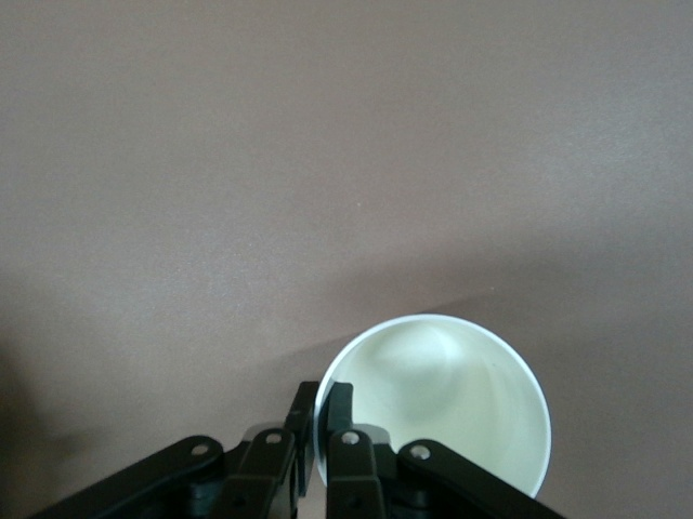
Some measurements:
Query: How far away does the white cup at column 455, row 401 sit from the point where this was shot (cm)? Round it.
Result: Approx. 20 cm.
Query: Tell me the distance from the viewpoint to point column 29, row 348. (in cm) Round it.
Result: Approx. 23 cm.
Query: depth of point column 630, row 309
(in cm) Round it.
Result: Approx. 21 cm.
Query: Guess how far point column 88, row 340 is from the lens. (in cm) Round it.
Result: Approx. 23 cm.
Query: Quick one: depth of point column 661, row 265 (cm)? Round it.
Result: Approx. 21 cm.
